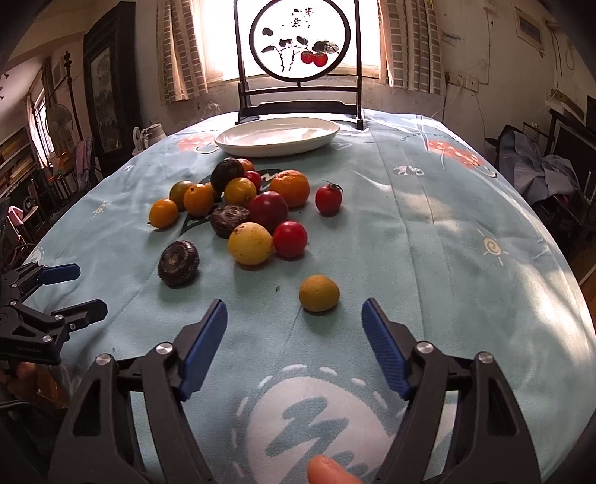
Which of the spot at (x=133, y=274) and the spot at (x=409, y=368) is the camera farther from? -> spot at (x=133, y=274)
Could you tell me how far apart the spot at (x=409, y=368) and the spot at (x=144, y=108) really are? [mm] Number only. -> 1968
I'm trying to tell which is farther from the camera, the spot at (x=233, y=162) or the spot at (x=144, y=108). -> spot at (x=144, y=108)
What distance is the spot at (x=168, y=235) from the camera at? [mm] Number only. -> 238
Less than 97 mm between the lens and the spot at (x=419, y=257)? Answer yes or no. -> no
